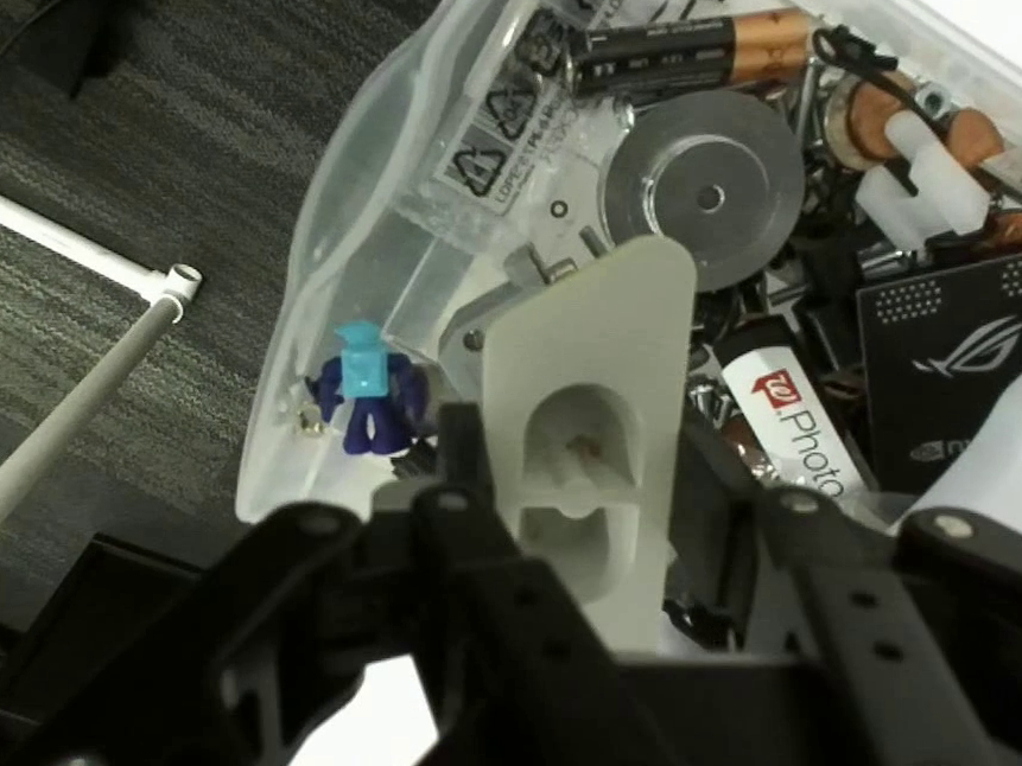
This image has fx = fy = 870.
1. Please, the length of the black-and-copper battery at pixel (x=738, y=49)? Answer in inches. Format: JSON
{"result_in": 1.9}
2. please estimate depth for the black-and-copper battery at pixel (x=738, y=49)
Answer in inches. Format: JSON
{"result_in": 7.0}
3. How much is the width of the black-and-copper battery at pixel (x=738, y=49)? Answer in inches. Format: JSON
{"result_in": 0.5}
